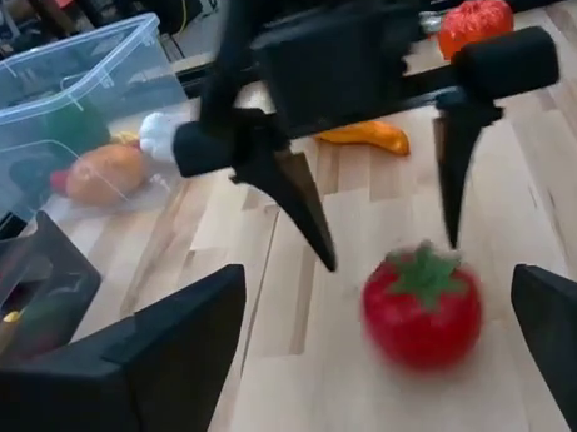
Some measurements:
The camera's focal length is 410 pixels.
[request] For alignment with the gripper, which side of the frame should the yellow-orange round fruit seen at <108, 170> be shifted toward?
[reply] right
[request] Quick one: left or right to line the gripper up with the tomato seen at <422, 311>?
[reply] right
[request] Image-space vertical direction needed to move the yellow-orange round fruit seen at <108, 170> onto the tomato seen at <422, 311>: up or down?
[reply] down
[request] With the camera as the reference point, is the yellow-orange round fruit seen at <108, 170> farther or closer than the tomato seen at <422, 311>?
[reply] farther
